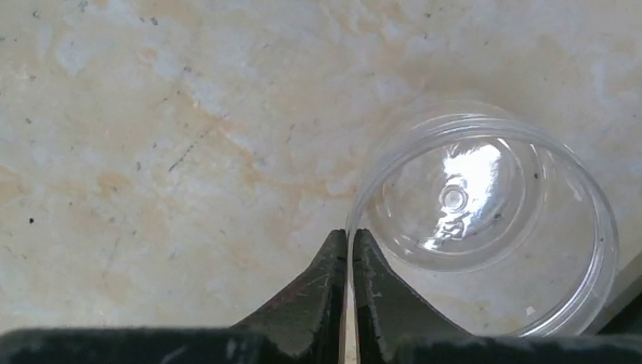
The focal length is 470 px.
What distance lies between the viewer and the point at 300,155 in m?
0.20

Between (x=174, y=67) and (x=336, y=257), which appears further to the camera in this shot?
(x=174, y=67)

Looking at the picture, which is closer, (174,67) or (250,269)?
(174,67)

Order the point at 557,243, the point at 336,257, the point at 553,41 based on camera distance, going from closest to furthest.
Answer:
the point at 336,257
the point at 553,41
the point at 557,243

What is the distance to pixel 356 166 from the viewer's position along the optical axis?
0.20 metres

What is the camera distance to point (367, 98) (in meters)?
0.20

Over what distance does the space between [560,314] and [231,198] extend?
0.16 m

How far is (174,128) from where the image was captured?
0.20 metres

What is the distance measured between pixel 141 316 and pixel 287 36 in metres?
0.14

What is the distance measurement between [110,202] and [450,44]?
161 mm

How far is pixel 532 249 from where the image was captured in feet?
0.68

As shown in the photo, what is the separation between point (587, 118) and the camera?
191mm

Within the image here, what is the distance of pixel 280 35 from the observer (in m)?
0.19

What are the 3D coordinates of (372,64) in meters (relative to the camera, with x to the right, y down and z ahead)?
(0.022, -0.048, 0.191)

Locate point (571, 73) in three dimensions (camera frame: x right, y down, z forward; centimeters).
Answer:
(10.5, -4.6, 18.6)

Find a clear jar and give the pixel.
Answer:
[489,225]

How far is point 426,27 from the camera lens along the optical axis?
7.33 inches

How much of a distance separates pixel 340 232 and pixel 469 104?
89mm
